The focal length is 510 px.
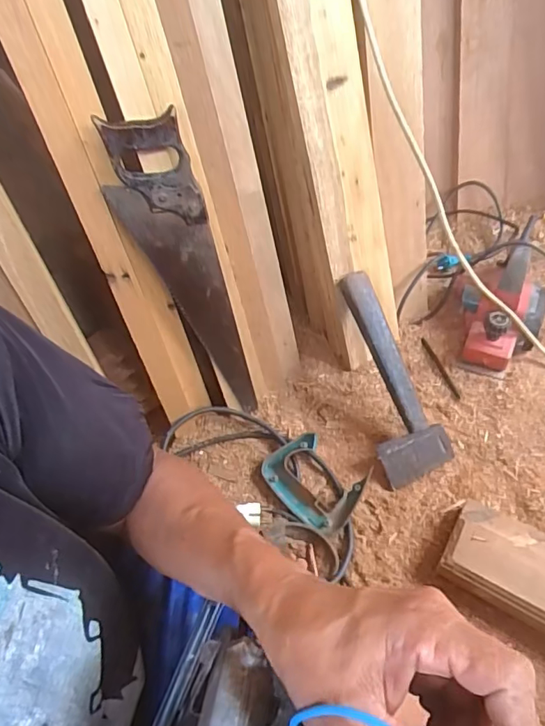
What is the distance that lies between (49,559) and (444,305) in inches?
34.44

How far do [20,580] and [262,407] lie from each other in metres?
0.59

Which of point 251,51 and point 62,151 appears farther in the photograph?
point 251,51

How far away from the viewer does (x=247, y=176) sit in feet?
2.26

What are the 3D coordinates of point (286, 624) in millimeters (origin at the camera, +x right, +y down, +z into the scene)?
(7, 133, 259)

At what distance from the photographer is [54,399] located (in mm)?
333

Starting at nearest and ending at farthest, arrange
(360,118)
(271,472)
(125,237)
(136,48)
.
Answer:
(136,48)
(125,237)
(360,118)
(271,472)

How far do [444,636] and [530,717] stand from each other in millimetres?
42

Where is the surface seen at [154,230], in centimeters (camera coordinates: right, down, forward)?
(-15.0, -16.7, 64.4)

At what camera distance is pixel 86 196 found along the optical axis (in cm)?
59.8

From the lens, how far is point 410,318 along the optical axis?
974mm

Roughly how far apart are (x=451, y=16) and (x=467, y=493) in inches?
38.51

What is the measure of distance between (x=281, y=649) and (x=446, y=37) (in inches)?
49.22

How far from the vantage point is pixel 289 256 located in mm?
953

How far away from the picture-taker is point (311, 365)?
92.8 cm

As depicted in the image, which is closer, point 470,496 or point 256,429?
point 470,496

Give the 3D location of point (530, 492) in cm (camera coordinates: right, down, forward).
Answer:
(39.4, 19.7, 77.5)

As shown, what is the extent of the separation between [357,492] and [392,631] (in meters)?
0.55

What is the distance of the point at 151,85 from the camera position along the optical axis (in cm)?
56.4

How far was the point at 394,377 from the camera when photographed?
2.638ft

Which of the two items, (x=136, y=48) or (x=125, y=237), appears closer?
(x=136, y=48)

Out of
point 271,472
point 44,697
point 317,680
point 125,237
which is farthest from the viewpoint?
point 271,472

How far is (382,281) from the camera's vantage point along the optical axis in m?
0.84
